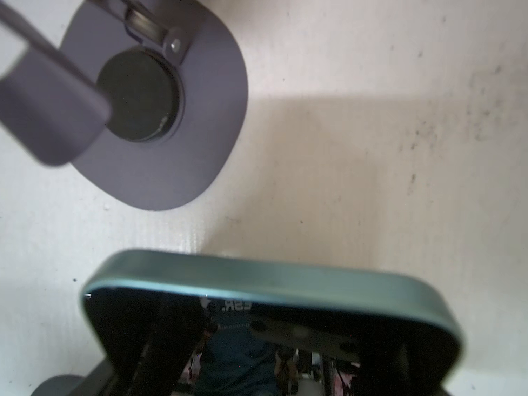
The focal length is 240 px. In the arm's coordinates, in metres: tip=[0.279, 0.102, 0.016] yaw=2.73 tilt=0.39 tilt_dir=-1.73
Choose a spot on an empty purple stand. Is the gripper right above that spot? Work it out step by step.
Empty purple stand: at (152, 157)
Where the gripper would land: (260, 300)
Offset right in the image ≈ -0.048 m
Offset up in the image ≈ 0.059 m
Image right, in the arm's axes = (cos(yaw), sin(yaw)) = (cos(2.73), sin(2.73)) = (-0.916, 0.400)
Image up, in the arm's axes = (-sin(yaw), cos(yaw)) = (-0.400, -0.916)
Move = offset right · image right + offset up · image up = -0.048 · (-0.916, 0.400) + 0.059 · (-0.400, -0.916) = (0.020, -0.073) m
Goal = tip + move = (0.279, 0.102) + (0.020, -0.073) = (0.299, 0.029) m
Distance to move = √(0.020² + (-0.073)²) = 0.076 m
Lined up (within 0.02 m)? 0.076 ≥ 0.02, so no
